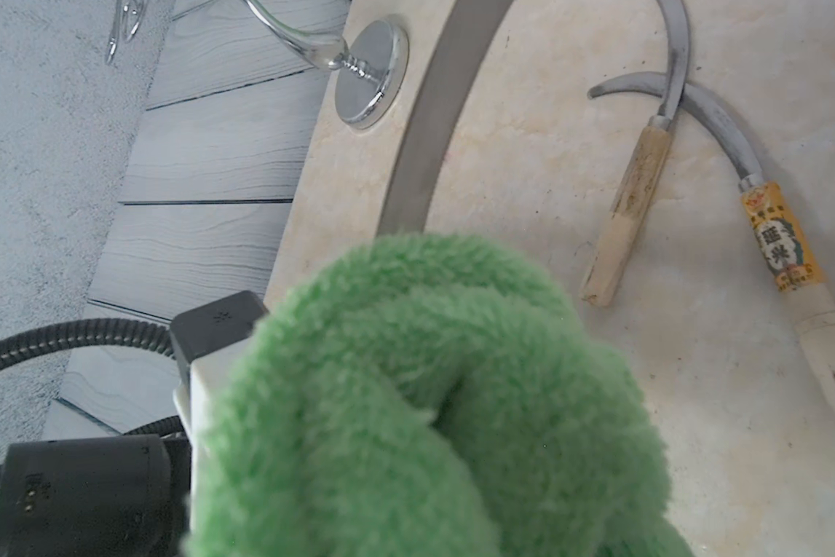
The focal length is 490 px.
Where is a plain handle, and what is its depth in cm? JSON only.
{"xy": [654, 141], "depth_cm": 34.6}
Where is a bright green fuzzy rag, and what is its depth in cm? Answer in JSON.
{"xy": [397, 351], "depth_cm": 6.4}
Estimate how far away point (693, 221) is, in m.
0.330
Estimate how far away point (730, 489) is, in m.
0.279
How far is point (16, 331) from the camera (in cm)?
60.6
